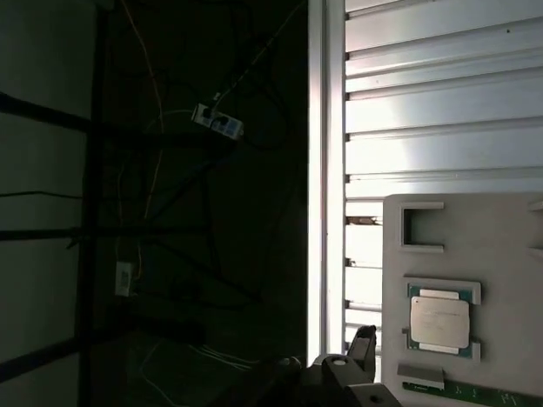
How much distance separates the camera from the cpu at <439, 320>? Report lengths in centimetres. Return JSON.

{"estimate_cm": 27.6}

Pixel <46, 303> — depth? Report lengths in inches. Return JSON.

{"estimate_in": 53.3}

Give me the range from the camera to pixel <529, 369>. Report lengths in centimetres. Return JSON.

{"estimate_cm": 25.7}

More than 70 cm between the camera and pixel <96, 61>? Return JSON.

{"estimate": true}

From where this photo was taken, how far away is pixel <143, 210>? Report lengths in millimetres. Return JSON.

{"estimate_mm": 1462}

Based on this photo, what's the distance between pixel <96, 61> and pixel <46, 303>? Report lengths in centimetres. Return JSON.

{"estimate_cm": 104.8}

